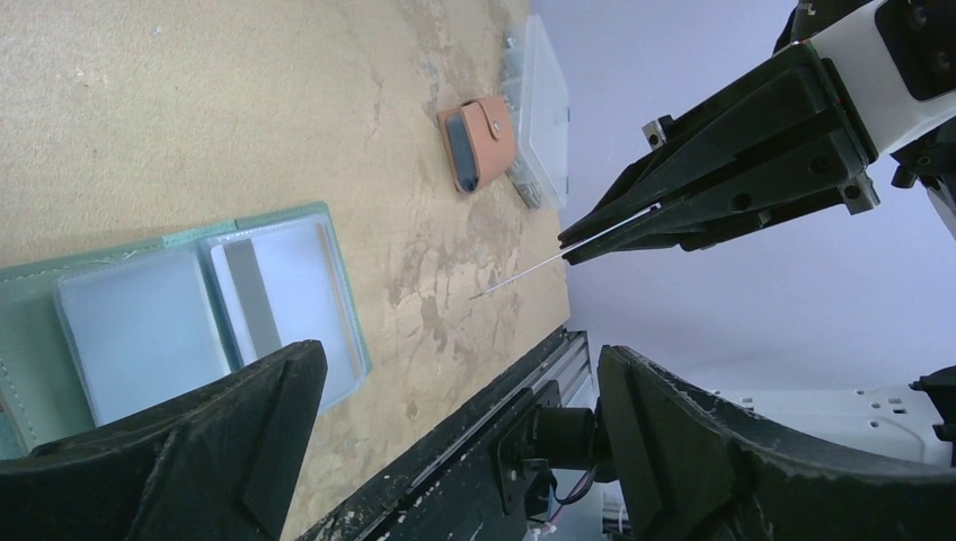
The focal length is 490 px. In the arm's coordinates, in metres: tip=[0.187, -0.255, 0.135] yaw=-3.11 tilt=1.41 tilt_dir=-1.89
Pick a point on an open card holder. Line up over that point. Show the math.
Open card holder: at (203, 316)
Where the gripper would land: (188, 374)
Offset right in the image: about -0.009 m (measured in the arm's xy plane; from this camera angle, the point appears right of the landing spot)
Offset up in the image: about 0.020 m
Image right, in the arm's axes = (cos(yaw), sin(yaw)) = (cos(-3.11), sin(-3.11)) = (-1.000, -0.032)
Image up, in the arm's axes = (-sin(yaw), cos(yaw)) = (0.032, -1.000)
Move = offset right * image right + offset up * image up = -0.009 * (-1.000, -0.032) + 0.020 * (0.032, -1.000) = (0.010, -0.020) m
Target = tip + move = (0.187, -0.255) + (0.010, -0.020) = (0.197, -0.275) m
Length of the move = sqrt(0.010^2 + (-0.020)^2) = 0.022 m
Already lined up (within 0.02 m)? 0.022 >= 0.02, so no
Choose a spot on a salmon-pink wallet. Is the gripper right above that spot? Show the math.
Salmon-pink wallet: at (479, 142)
Where the gripper would land: (188, 374)
Offset right in the image: about 0.193 m
Offset up in the image: about 0.222 m
Image right, in the arm's axes = (cos(yaw), sin(yaw)) = (cos(-3.11), sin(-3.11)) = (-1.000, -0.032)
Image up, in the arm's axes = (-sin(yaw), cos(yaw)) = (0.032, -1.000)
Move = offset right * image right + offset up * image up = 0.193 * (-1.000, -0.032) + 0.222 * (0.032, -1.000) = (-0.186, -0.228) m
Target = tip + move = (0.187, -0.255) + (-0.186, -0.228) = (0.001, -0.483) m
Length of the move = sqrt((-0.186)^2 + (-0.228)^2) = 0.294 m
Lined up (within 0.02 m)? 0.294 >= 0.02, so no
